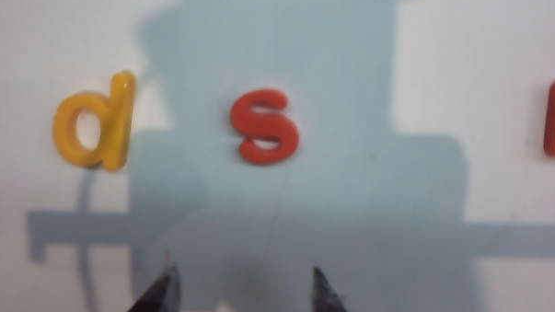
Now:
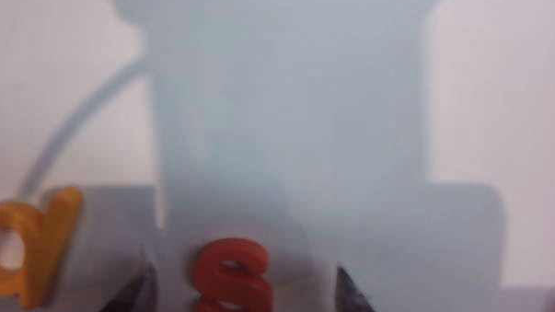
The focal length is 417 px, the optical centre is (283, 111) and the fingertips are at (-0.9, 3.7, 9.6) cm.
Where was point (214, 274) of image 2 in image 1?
[248, 114]
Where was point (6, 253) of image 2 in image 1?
[86, 131]
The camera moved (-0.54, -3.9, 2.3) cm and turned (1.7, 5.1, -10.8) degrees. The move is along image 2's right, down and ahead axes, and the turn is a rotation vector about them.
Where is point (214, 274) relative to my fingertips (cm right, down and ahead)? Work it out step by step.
Same point in image 1: (248, 114)
Lens distortion: small
Without the rotation = (248, 114) rotated by (-1.7, -5.1, 10.8) degrees = (209, 116)
Shift in y = 116 - 274 = -158 px
Pixels from centre = 116 - 111 = 5 px
Depth = (focal length · move down - pixels from centre · move ahead) / shift = (417 · (-3.9) - 5 · 2.3) / (-158) = (-1626.3 - 11.5) / (-158) = -1637.8 / (-158) = 10.4 cm
Right of the camera = (x - centre x) · depth / focal length = (214 - 283) · 10.4 / 417 = -1.7 cm
Down from the camera = (y - centre y) · depth / focal length = (274 - 111) · 10.4 / 417 = 4.1 cm
From the fingertips = (right, down, depth) - fingertips = (-1.7, 4.1, 10.4) - (-0.9, 3.7, 9.6) = (-0.8, 0.4, 0.8) cm
Between the fingers? maybe
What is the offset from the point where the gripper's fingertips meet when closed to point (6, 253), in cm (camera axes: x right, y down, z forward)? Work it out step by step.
Same point in image 1: (86, 131)
Lens distortion: small
Without the rotation = (86, 131) rotated by (-1.7, -5.1, 10.8) degrees = (37, 102)
Shift in y = 102 - 253 = -151 px
Pixels from centre = 102 - 111 = -9 px
Depth = (focal length · move down - pixels from centre · move ahead) / shift = (417 · (-3.9) - (-9) · 2.3) / (-151) = (-1626.3 - (-20.7)) / (-151) = -1605.6 / (-151) = 10.6 cm
Right of the camera = (x - centre x) · depth / focal length = (6 - 283) · 10.6 / 417 = -7.0 cm
Down from the camera = (y - centre y) · depth / focal length = (253 - 111) · 10.6 / 417 = 3.6 cm
From the fingertips = (right, down, depth) - fingertips = (-7.0, 3.6, 10.6) - (-0.9, 3.7, 9.6) = (-6.1, -0.1, 1.0) cm
Between the fingers? no
